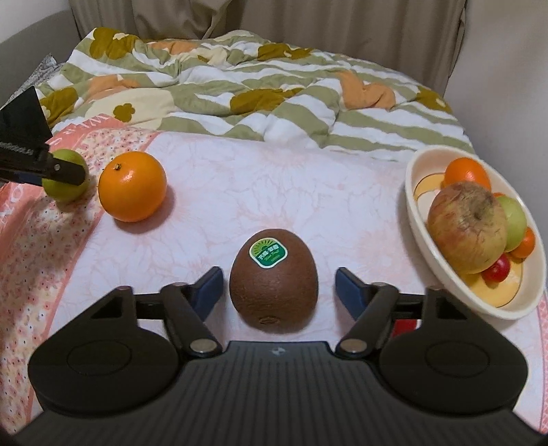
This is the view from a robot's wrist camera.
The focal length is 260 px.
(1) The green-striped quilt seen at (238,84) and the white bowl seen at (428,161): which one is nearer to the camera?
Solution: The white bowl.
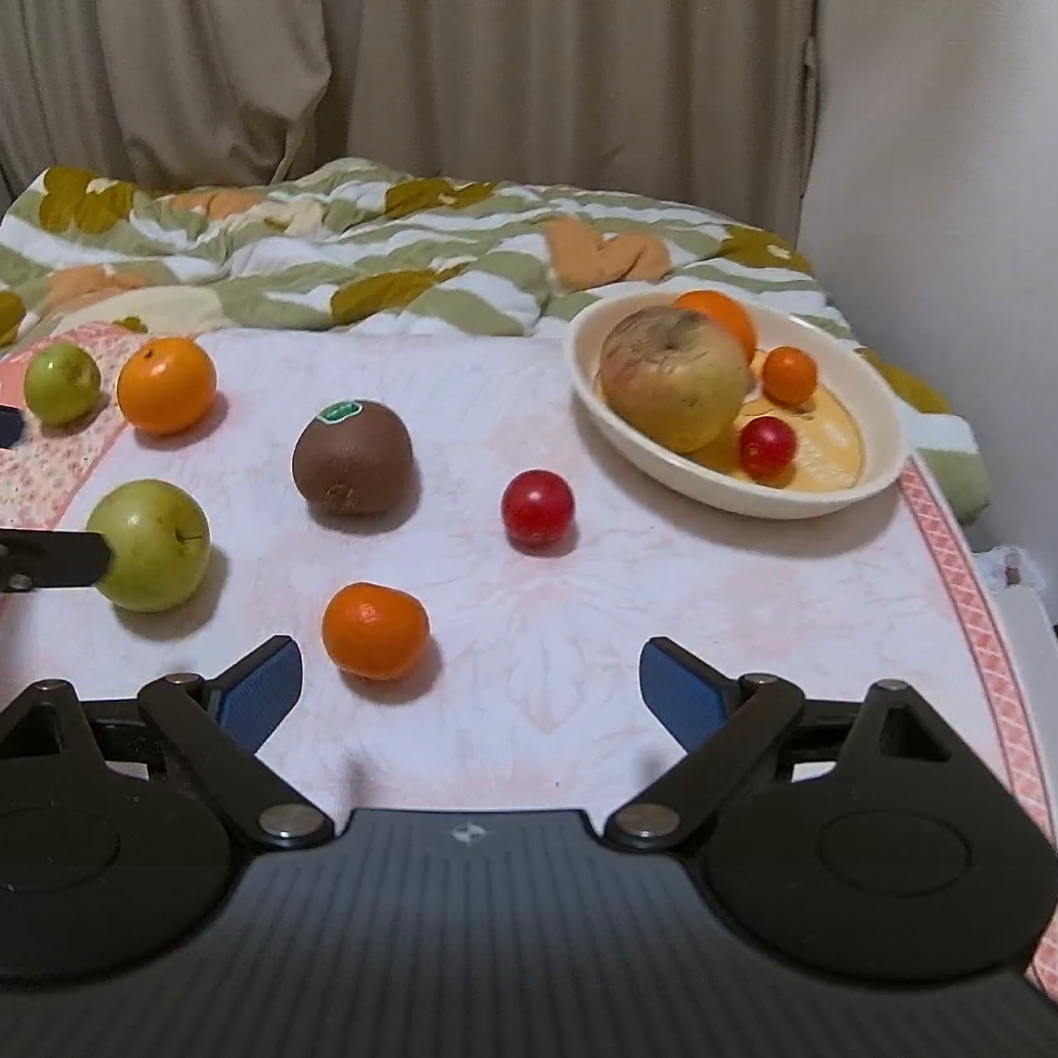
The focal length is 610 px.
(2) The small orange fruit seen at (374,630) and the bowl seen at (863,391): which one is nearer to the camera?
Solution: The small orange fruit.
